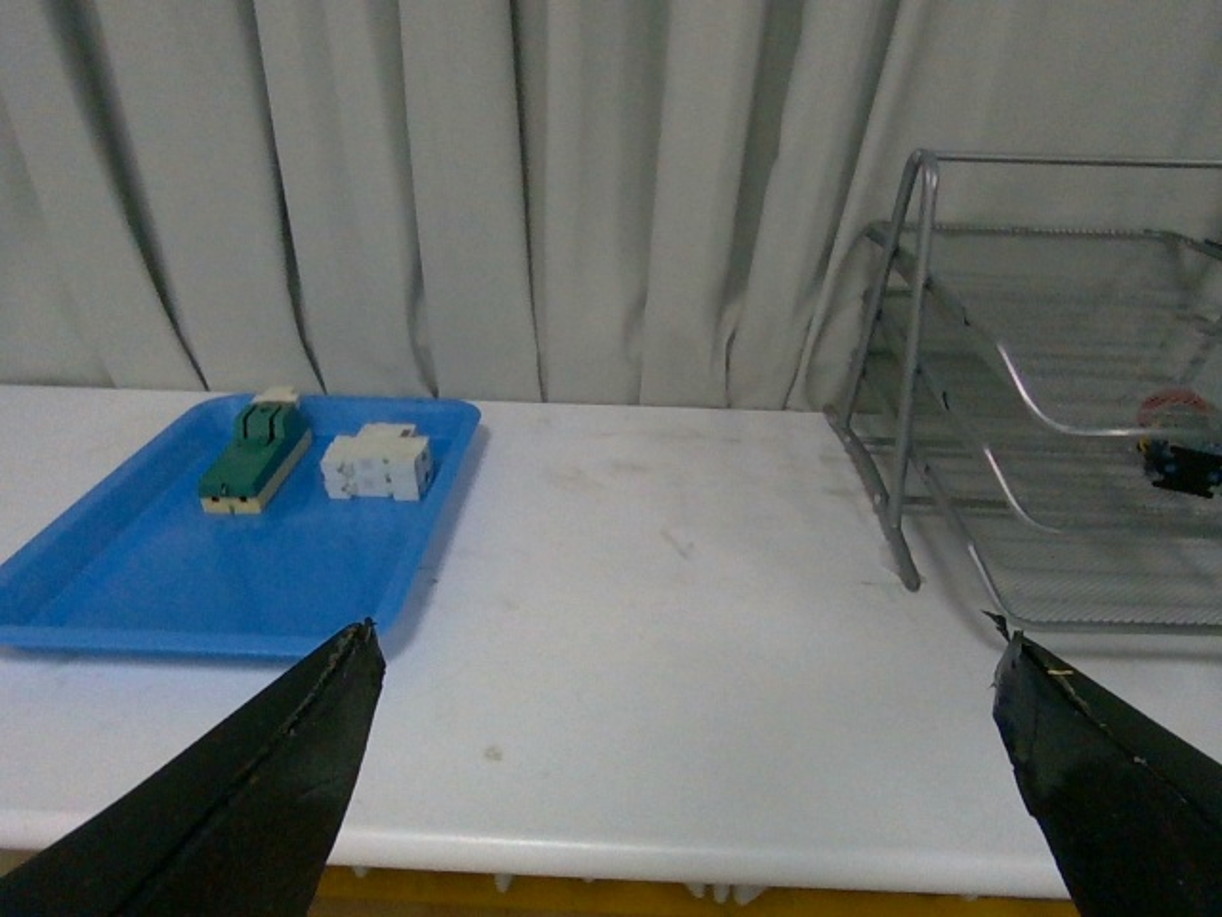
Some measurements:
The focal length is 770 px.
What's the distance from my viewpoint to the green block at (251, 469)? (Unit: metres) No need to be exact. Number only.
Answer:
0.59
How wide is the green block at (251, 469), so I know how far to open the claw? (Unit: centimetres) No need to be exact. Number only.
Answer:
5
